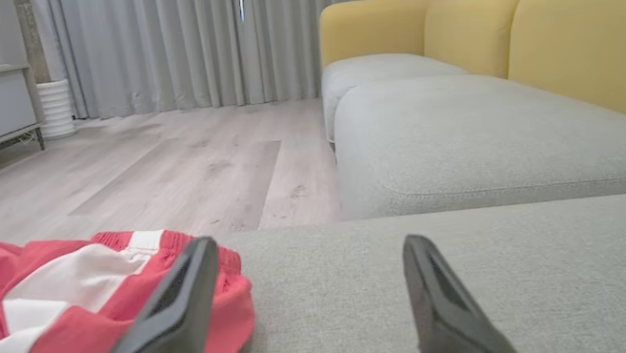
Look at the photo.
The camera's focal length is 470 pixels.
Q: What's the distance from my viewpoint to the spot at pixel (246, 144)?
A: roughly 8.1 feet
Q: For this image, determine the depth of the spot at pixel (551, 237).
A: roughly 1.3 feet
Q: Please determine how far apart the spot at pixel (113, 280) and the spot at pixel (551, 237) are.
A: roughly 1.1 feet
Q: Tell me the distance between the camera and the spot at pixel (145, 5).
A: roughly 11.8 feet
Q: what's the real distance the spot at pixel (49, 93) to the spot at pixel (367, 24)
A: roughly 6.7 feet
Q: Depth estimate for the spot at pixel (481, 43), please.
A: roughly 6.0 feet
